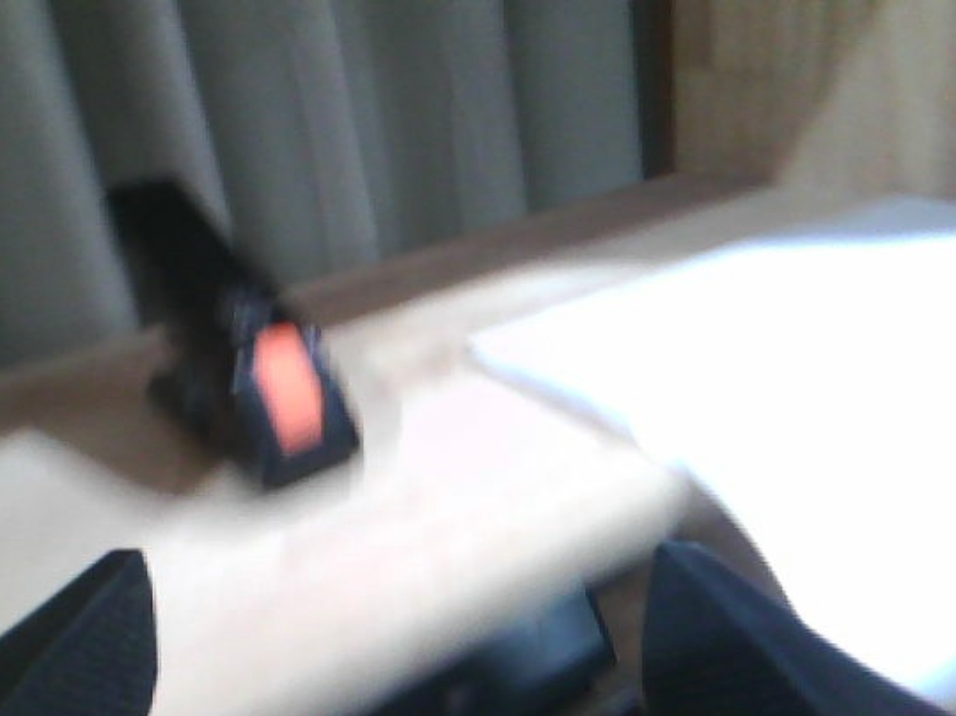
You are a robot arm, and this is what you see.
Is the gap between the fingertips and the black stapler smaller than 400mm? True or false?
true
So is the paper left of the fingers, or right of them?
right
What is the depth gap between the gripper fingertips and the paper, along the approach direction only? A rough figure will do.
210mm
